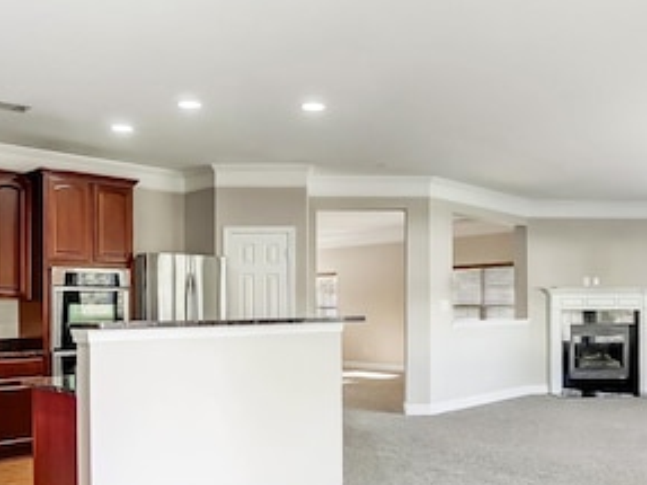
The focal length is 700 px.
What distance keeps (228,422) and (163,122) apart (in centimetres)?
273

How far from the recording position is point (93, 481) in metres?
2.96

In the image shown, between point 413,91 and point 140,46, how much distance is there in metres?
1.69

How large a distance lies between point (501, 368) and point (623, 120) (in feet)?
14.1

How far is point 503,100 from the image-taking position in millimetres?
4784

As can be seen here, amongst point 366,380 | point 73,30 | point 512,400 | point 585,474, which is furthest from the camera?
point 366,380

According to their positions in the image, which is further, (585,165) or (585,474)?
(585,165)

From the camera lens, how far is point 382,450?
5738 millimetres

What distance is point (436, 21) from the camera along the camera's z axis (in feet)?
11.4

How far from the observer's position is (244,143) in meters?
6.04

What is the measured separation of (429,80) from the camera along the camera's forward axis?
436cm

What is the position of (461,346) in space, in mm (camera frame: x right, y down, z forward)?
(1628, 1232, 8110)

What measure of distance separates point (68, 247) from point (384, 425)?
3393 mm

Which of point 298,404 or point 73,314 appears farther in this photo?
point 73,314

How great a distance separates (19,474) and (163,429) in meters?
2.45

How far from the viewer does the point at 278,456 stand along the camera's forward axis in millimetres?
3678

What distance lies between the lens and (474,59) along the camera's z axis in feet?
13.1

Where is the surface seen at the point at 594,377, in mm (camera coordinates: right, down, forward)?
(3638, 1822, 9119)

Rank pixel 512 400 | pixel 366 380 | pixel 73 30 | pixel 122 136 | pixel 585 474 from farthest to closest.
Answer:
pixel 366 380 → pixel 512 400 → pixel 122 136 → pixel 585 474 → pixel 73 30

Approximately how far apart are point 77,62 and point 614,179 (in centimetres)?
578

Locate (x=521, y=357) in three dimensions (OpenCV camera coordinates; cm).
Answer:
(263, 153, 904)

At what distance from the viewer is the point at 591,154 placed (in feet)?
21.0

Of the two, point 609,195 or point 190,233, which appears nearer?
point 190,233
